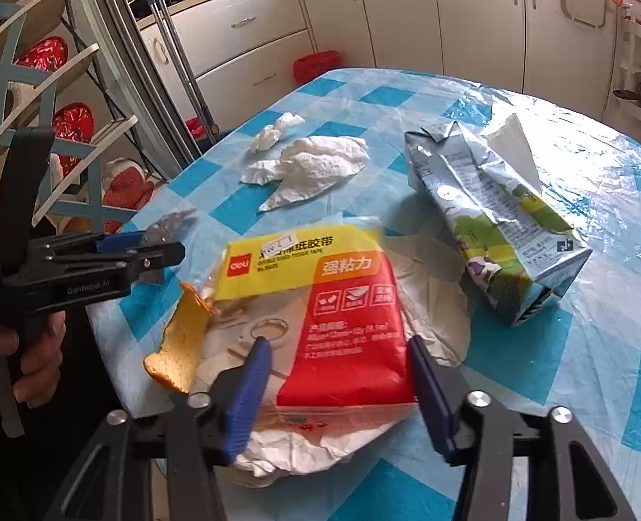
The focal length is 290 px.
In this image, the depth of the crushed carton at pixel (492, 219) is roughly 0.13 m.
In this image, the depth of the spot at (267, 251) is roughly 0.16 m.
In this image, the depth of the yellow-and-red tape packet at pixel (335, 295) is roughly 0.13 m.
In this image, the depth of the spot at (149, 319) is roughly 0.19 m.
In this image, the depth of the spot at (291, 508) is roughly 0.10 m.
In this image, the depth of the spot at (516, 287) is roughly 0.10 m.
